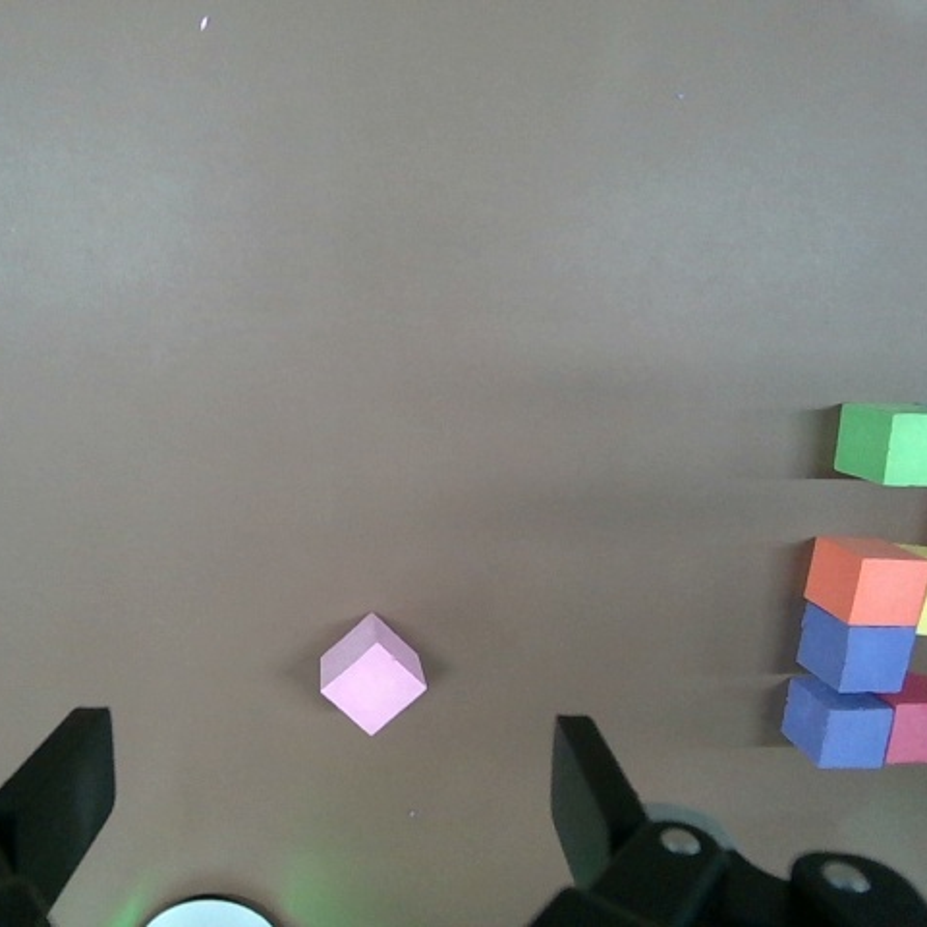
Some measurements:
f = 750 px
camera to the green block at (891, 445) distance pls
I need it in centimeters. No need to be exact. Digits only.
58

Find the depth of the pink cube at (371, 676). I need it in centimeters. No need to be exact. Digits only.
60

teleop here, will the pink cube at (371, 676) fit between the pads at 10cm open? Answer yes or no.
yes

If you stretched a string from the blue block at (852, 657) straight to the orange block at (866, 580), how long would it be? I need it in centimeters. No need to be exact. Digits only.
7

